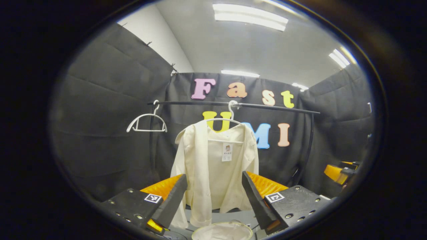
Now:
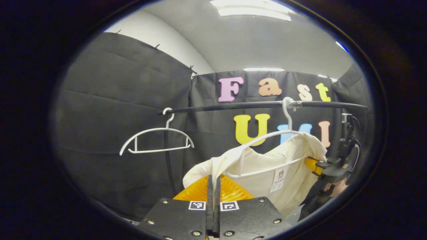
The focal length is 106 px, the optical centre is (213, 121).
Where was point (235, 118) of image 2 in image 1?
[203, 113]
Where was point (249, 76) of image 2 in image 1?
[222, 79]
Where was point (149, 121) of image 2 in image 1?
[131, 109]
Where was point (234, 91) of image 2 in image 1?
[205, 90]
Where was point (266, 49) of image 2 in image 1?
[245, 55]
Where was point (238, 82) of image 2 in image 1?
[211, 83]
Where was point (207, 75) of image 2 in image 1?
[186, 74]
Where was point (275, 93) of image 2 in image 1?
[240, 96]
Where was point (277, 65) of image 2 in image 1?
[254, 71]
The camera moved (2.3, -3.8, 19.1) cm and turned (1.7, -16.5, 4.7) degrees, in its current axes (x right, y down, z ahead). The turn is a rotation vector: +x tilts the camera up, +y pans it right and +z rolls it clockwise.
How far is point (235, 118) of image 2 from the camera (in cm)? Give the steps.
Same point in image 1: (203, 113)
Lens distortion: small
Without the rotation = (203, 113) rotated by (-1.7, 16.5, -4.7) degrees = (233, 116)
Disparity in x = 233 - 235 = -2 px, too small to triangulate
Estimated depth ≈ 99.2 cm
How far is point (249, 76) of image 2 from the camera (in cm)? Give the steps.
Same point in image 1: (222, 79)
Lens distortion: too large to triangulate
Estimated depth ≈ 107.0 cm
